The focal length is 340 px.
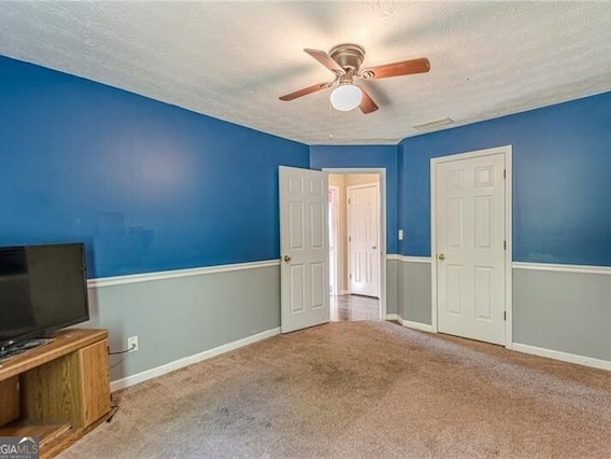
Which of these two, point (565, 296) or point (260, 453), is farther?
point (565, 296)

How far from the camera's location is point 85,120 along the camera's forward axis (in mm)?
2548

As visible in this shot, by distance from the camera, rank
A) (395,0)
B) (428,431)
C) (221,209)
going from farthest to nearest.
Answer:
(221,209)
(428,431)
(395,0)

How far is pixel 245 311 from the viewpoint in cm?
368

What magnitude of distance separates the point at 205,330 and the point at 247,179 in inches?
62.5

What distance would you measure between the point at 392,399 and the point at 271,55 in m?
2.47

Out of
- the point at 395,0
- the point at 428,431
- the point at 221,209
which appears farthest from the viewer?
the point at 221,209

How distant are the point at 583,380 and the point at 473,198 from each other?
182 centimetres

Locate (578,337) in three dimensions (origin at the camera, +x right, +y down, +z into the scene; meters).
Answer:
(2.40, 0.95, 2.94)

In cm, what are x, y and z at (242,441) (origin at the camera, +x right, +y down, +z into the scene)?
(-37, 123, 201)

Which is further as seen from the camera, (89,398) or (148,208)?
(148,208)

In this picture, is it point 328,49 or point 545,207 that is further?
point 545,207

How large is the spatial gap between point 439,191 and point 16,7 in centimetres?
368

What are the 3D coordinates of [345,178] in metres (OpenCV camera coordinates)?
(0.73, -0.93, 6.21)

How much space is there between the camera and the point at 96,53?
7.13ft

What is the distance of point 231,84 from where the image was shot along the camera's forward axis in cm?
264

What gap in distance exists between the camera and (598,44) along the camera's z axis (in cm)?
204

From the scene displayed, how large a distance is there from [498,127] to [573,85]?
78cm

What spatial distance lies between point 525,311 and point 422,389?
148 cm

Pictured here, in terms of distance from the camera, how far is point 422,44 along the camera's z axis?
2051mm

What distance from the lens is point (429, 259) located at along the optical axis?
12.9ft

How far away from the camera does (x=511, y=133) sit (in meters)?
3.30

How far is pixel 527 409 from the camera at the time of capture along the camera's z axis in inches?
87.9
